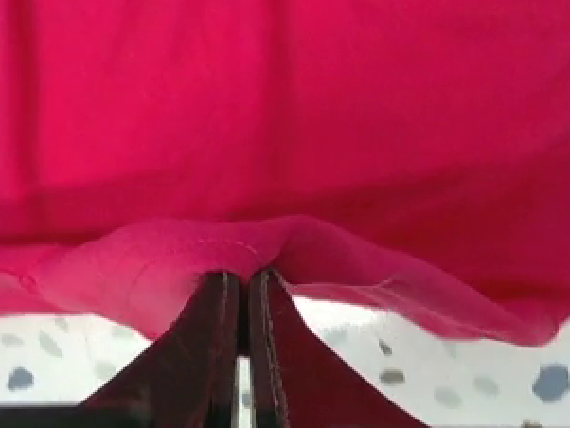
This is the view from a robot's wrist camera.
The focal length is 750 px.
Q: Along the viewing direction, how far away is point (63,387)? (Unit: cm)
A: 37.0cm
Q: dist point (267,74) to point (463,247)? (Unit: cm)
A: 9.8cm
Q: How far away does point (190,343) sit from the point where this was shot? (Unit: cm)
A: 10.0cm
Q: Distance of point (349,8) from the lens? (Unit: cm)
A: 27.4cm
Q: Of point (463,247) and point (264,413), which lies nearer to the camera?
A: point (264,413)
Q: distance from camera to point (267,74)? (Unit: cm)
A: 28.9cm
